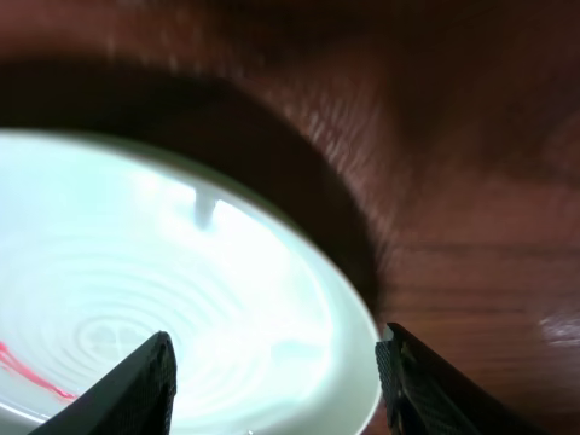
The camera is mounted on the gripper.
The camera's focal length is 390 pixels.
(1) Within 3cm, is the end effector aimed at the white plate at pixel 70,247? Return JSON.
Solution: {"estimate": false}
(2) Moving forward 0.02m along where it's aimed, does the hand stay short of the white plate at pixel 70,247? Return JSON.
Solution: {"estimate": true}
